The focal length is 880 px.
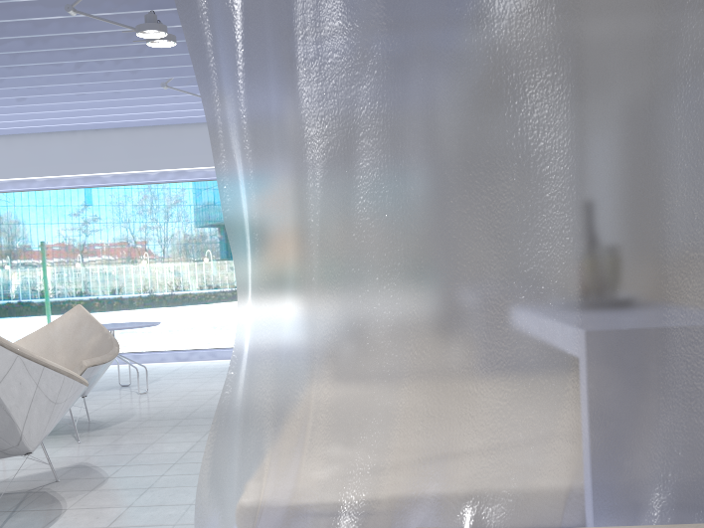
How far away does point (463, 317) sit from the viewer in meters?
1.80

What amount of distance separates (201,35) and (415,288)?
0.69 m

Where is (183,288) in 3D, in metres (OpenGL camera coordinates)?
(-2.09, -0.31, -10.88)

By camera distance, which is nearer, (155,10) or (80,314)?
(155,10)

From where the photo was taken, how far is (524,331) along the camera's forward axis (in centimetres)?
179

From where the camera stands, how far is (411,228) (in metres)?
1.77

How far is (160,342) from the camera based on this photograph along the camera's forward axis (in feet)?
35.7

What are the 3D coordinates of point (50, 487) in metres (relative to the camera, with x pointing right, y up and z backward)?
(-1.34, -0.99, -3.84)

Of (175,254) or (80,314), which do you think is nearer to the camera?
(80,314)

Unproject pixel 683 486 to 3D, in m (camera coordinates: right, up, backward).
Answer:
(0.67, -0.45, -1.77)

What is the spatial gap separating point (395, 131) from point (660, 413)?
79 centimetres

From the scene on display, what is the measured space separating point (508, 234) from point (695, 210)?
378 mm

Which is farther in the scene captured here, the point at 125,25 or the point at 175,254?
the point at 175,254

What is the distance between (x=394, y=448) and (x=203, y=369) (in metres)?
6.81

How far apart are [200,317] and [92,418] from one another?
5.14m

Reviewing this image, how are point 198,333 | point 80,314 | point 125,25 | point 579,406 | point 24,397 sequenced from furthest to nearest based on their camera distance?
1. point 198,333
2. point 80,314
3. point 125,25
4. point 24,397
5. point 579,406

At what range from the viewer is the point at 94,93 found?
768cm

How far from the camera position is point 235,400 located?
6.05 ft

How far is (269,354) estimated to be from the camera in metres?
1.77

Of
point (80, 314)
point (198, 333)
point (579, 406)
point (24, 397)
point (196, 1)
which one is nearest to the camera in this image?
point (579, 406)

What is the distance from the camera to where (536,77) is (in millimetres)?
1763

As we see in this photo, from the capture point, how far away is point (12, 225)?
36.0ft

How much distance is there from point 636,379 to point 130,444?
3.53m
